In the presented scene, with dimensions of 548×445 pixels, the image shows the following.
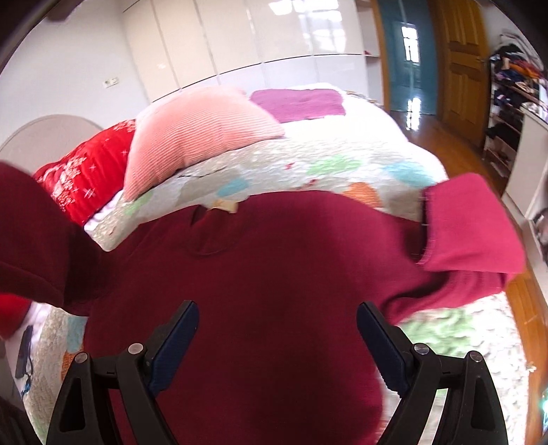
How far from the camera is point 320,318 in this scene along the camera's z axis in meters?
0.160

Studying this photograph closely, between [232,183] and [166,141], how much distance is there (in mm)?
205

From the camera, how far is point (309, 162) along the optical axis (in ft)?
1.240

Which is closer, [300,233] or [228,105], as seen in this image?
[300,233]

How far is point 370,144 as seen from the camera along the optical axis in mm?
388

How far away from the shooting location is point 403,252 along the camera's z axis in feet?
0.591

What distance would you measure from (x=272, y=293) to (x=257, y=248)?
6.2 cm

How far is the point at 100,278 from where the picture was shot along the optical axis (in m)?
0.250

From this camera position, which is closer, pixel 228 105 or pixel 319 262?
pixel 319 262

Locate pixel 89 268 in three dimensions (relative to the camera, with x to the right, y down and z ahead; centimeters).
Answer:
(-29.4, 6.3, 24.5)

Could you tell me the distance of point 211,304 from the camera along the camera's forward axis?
0.648 ft

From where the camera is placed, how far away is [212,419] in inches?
4.42

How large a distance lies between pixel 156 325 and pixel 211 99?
49.5 cm

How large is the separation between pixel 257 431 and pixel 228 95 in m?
0.624

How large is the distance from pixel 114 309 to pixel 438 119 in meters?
3.120

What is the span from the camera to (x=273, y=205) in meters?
0.281

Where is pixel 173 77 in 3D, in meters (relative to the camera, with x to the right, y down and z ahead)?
(-0.976, -1.464, 1.615)

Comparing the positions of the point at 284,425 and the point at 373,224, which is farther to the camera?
the point at 373,224

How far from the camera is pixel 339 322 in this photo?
152mm

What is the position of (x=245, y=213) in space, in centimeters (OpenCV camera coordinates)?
(-3.9, -1.3, 29.3)

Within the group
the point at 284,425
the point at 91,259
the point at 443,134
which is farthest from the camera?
the point at 443,134

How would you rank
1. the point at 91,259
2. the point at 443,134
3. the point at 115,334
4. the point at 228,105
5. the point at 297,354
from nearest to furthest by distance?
the point at 297,354
the point at 115,334
the point at 91,259
the point at 228,105
the point at 443,134

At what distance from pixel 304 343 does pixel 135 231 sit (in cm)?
33.2
